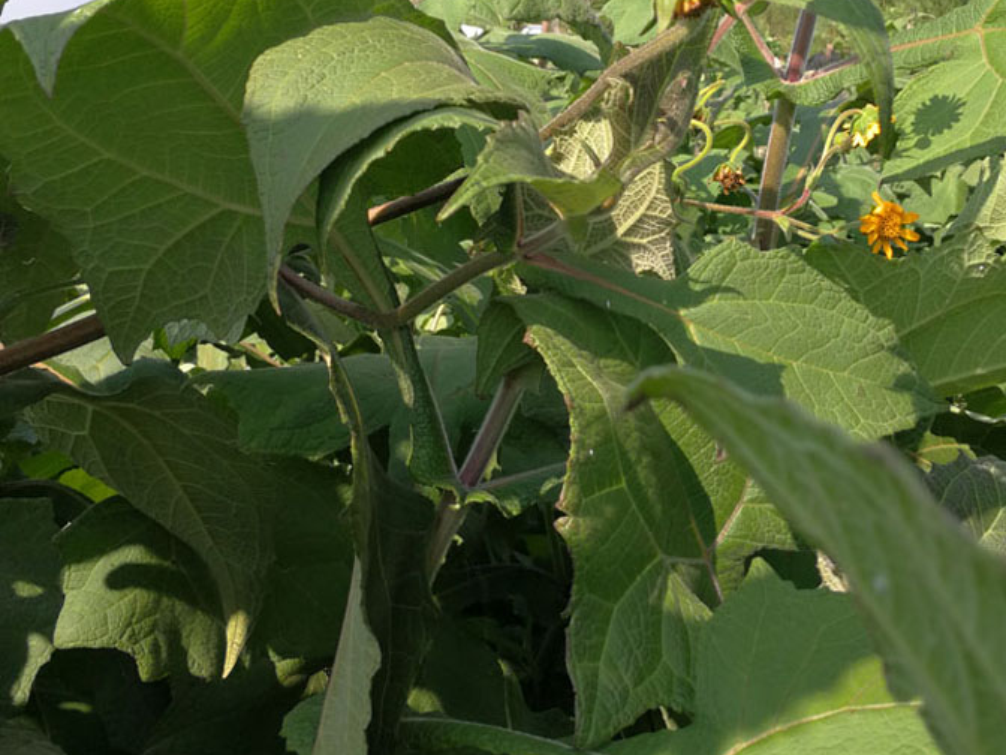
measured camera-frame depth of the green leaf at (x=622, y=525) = 46 centimetres.
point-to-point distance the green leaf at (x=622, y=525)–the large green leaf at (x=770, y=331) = 7 centimetres.
